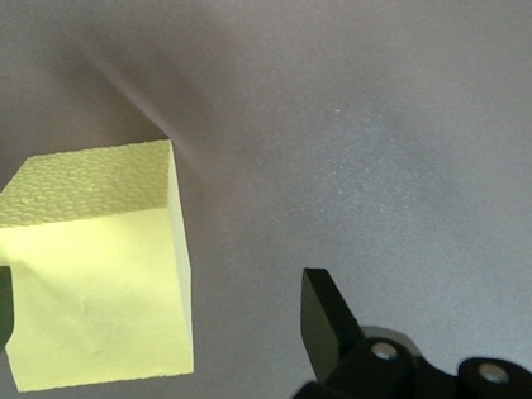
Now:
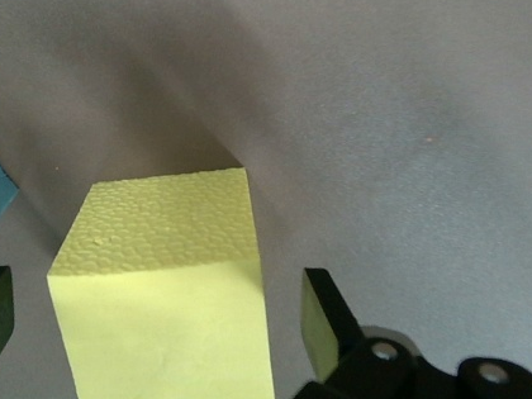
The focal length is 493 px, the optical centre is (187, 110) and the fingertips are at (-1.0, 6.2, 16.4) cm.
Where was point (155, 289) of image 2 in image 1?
[73, 237]
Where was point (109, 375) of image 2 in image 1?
[33, 324]
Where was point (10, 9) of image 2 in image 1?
out of view
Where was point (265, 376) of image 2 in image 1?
[179, 322]
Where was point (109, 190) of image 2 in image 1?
[42, 161]
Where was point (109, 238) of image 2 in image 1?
[35, 198]
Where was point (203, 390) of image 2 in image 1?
[122, 337]
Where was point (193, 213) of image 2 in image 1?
[115, 176]
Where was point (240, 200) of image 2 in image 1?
[160, 164]
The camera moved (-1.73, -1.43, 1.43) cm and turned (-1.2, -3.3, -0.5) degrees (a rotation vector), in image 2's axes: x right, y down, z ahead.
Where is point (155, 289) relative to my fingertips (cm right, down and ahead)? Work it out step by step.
Same point in image 1: (73, 237)
Lens distortion: small
Corrected for the turn = (73, 237) rotated by (1.2, 3.3, 0.5) degrees = (102, 224)
Parallax in y = 224 − 289 = -65 px
Pixels from centre = 224 − 110 = 114 px
Depth = (focal length × move down − pixels from centre × move ahead) ÷ parallax = (493 × (-1.43) − 114 × 1.43) ÷ (-65) = (-704.99 − 163.02) ÷ (-65) = -868.01 ÷ (-65) = 13.4 cm
Right of the camera = (x − centre x) × depth ÷ focal length = (155 − 187) × 13.4 ÷ 493 = -0.9 cm
Down from the camera = (y − centre y) × depth ÷ focal length = (289 − 110) × 13.4 ÷ 493 = 4.9 cm
Offset = (right, down, depth) − fingertips = (-0.9, 4.9, 13.4) − (-1.0, 6.2, 16.4) = (0.1, -1.3, -3.0) cm
Would the fingertips close on that exact spot? maybe
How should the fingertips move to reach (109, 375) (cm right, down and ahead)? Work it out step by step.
Same point in image 1: (33, 324)
Lens distortion: small
Corrected for the turn = (33, 324) rotated by (1.2, 3.3, 0.5) degrees = (63, 307)
Parallax in y = 307 − 375 = -68 px
Pixels from centre = 307 − 110 = 197 px
Depth = (focal length × move down − pixels from centre × move ahead) ÷ parallax = (493 × (-1.43) − 197 × 1.43) ÷ (-68) = (-704.99 − 281.71) ÷ (-68) = -986.7 ÷ (-68) = 14.5 cm
Right of the camera = (x − centre x) × depth ÷ focal length = (109 − 187) × 14.5 ÷ 493 = -2.3 cm
Down from the camera = (y − centre y) × depth ÷ focal length = (375 − 110) × 14.5 ÷ 493 = 7.8 cm
Offset = (right, down, depth) − fingertips = (-2.3, 7.8, 14.5) − (-1.0, 6.2, 16.4) = (-1.3, 1.6, -1.9) cm
Would the fingertips close on that exact spot? maybe
